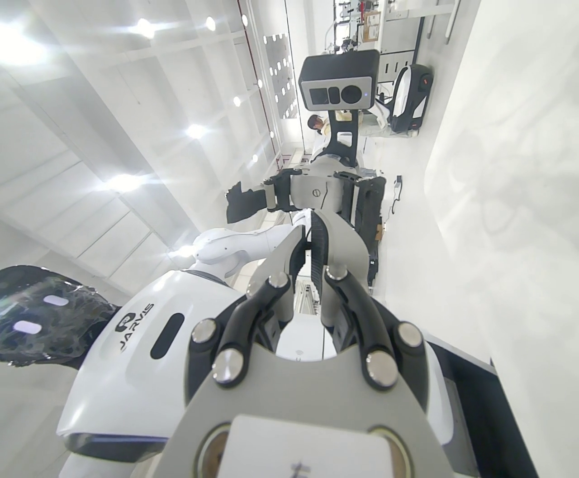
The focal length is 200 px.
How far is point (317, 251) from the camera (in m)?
0.111
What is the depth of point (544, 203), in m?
0.194
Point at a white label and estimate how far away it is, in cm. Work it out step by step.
Pixel: (262, 447)
Opposite edges: (226, 446), (389, 446)
Size in pixels = 389 - 226 = 163 px
Real size ≈ 3.6 cm
Distance from the camera = focal length * real size / size in pixels = 200 * 3.6 / 163 = 4.4 cm
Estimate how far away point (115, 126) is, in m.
3.350
